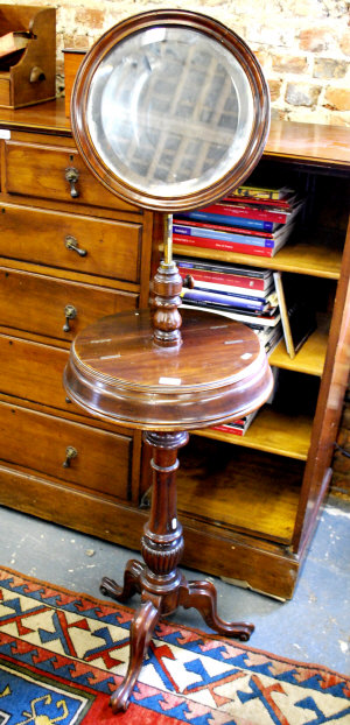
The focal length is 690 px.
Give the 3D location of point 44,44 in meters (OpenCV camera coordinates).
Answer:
(-0.44, -1.08, 2.35)

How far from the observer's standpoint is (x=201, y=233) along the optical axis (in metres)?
2.07

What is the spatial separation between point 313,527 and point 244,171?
148cm

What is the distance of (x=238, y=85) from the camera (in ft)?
4.71

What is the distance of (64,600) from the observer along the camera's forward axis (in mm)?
2178

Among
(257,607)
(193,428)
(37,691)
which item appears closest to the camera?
(193,428)

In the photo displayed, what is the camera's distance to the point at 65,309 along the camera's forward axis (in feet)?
7.18

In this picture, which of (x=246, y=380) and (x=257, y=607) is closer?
(x=246, y=380)

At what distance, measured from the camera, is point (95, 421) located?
2.29 metres

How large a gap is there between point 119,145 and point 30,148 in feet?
2.12

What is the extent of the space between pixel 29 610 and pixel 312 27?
2.06 metres

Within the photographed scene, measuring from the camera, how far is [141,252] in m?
2.02

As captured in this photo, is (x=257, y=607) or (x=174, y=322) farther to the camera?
(x=257, y=607)

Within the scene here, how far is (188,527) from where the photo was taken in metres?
2.30

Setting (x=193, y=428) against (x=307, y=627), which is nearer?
(x=193, y=428)

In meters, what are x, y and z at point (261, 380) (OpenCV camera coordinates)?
(0.20, 0.04, 1.61)

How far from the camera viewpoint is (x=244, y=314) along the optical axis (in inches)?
82.4

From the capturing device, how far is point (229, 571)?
90.3 inches

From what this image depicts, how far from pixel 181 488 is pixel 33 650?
744 mm

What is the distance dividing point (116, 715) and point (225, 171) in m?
1.41

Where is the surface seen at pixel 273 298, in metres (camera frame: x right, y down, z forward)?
(0.29, -0.19, 2.06)

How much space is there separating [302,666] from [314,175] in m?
1.54

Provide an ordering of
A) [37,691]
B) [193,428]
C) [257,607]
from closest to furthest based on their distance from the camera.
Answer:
[193,428]
[37,691]
[257,607]
